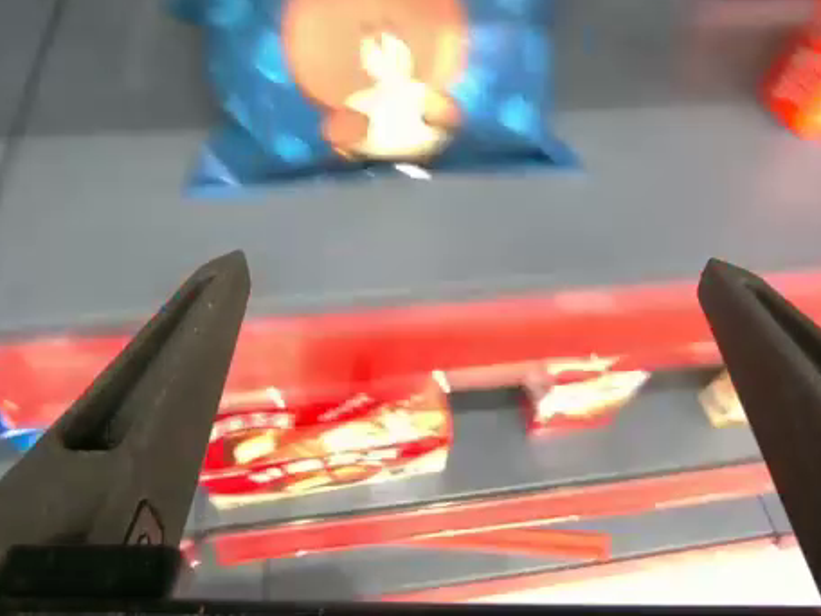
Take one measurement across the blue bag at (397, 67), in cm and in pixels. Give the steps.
Actual size ~ 18.2 cm
Endpoints: (211, 81), (550, 57)
Size in the image = sqrt((550 - 211)**2 + (81 - 57)**2) = 340 px
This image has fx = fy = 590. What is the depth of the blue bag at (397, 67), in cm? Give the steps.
Distance = focal length * actual size / size in the image = 590 * 18.2 / 340 = 31.6 cm
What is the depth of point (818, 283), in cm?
30.4
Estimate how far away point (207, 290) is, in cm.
10.6
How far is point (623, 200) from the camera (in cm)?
32.1
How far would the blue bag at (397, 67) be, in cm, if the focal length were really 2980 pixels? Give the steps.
Distance = focal length * actual size / size in the image = 2980 * 18.2 / 340 = 159.5 cm
